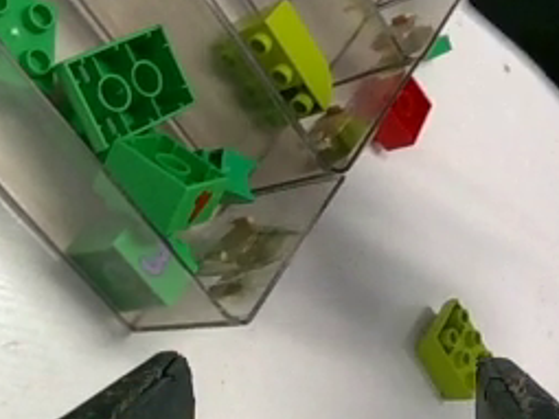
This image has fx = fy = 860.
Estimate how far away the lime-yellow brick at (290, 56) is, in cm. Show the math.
True size ≈ 5.1 cm
Endpoints: (261, 13), (327, 111)
Size in the image = √((327 - 261)² + (111 - 13)²) = 118 px
Distance = focal length · true size / size in the image = 860 · 5.1 / 118 = 37.2 cm
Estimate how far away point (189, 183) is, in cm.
31.2
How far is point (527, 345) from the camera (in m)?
0.560
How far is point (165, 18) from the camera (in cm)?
31.4
